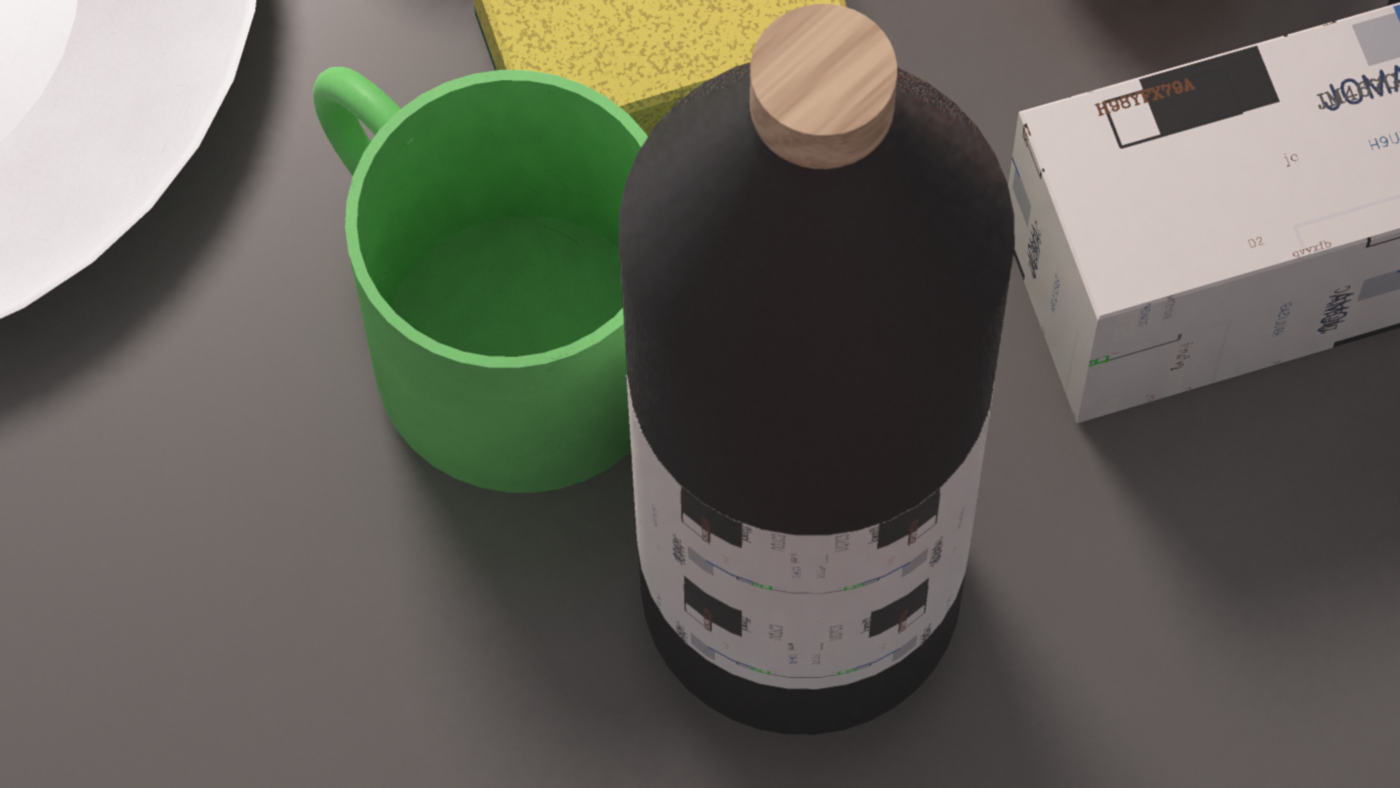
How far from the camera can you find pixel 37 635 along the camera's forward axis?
1131 mm

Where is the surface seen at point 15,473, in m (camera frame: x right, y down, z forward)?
(-0.189, 0.022, 1.149)

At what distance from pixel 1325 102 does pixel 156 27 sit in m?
0.333

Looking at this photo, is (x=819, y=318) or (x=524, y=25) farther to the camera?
(x=524, y=25)

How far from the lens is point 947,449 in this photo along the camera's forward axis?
3.143 feet

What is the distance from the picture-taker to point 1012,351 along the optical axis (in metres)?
1.161

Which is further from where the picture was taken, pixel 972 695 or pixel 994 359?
pixel 972 695

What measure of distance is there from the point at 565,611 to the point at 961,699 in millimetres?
110

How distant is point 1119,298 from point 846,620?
12.1 cm

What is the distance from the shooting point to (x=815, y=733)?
1118 mm

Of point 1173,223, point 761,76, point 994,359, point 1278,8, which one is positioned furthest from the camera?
point 1278,8

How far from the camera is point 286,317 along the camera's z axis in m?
1.166

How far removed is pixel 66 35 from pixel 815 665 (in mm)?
304

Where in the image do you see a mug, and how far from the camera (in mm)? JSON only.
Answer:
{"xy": [491, 269], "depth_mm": 1167}

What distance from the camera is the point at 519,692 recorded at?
1.124 meters

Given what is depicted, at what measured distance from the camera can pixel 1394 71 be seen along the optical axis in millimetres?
1110

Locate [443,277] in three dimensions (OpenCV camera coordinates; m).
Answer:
(-0.072, -0.033, 1.166)

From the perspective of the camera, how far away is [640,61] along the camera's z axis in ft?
3.793
